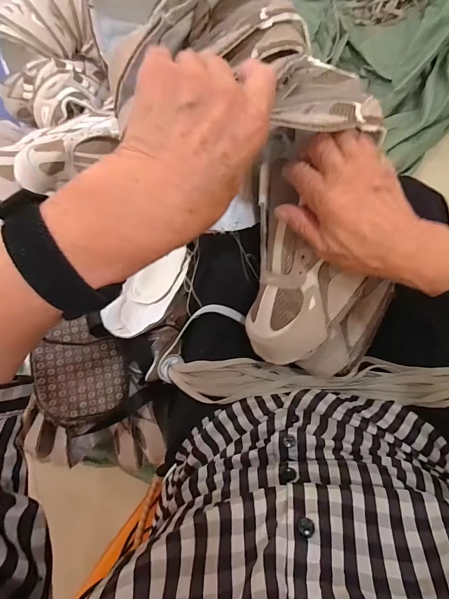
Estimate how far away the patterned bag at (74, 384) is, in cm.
62.1
